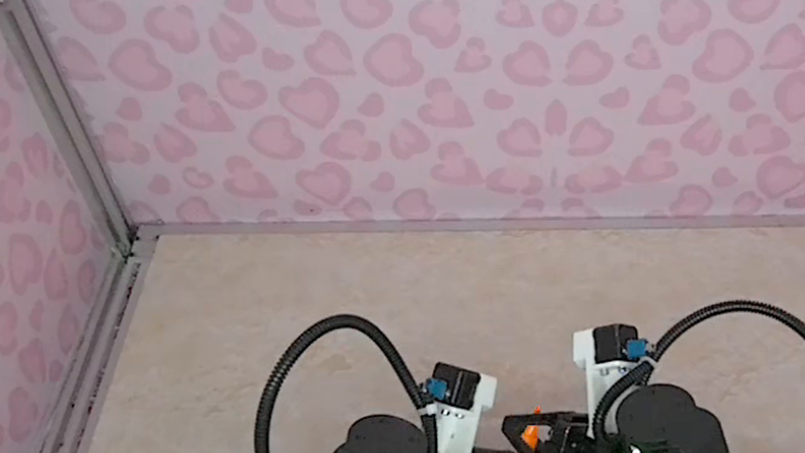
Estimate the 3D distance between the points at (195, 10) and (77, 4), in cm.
12.9
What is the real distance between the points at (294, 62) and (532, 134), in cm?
30.4
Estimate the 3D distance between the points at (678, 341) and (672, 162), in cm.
52.2
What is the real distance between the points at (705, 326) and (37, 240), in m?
0.803
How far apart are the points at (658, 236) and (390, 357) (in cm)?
62.2
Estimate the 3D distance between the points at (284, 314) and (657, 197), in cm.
51.9
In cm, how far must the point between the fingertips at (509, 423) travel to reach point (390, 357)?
16.0
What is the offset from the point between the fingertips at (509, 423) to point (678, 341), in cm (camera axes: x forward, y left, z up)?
-7.9, -13.5, 7.6
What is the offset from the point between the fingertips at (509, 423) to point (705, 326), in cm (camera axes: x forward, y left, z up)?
-8.1, -15.6, 8.7
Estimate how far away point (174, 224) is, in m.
1.269
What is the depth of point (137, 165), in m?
1.187
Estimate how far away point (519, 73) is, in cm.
109.6
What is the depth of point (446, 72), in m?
1.091
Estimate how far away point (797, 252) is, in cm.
120.6
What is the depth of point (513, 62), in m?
1.080
